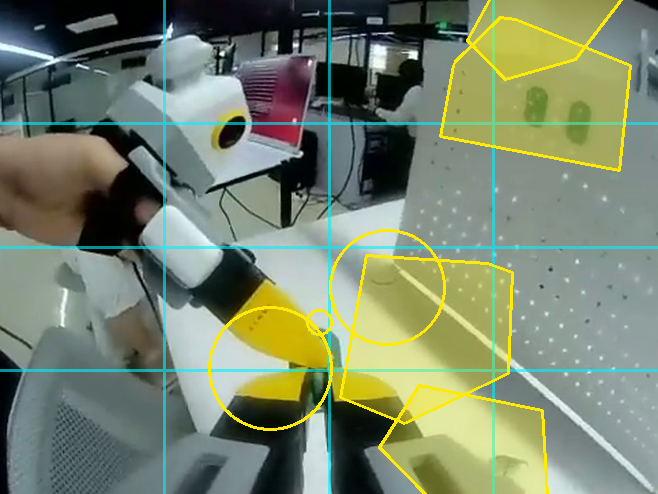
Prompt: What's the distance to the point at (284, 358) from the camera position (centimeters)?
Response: 12.0 centimetres

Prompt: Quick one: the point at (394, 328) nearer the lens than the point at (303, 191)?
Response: yes

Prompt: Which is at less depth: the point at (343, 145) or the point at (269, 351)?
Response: the point at (269, 351)

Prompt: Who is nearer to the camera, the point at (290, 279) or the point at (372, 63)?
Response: the point at (290, 279)

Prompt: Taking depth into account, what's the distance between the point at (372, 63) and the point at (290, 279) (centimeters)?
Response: 447.3 centimetres

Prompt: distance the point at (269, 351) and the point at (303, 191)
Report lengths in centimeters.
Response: 255.7 centimetres

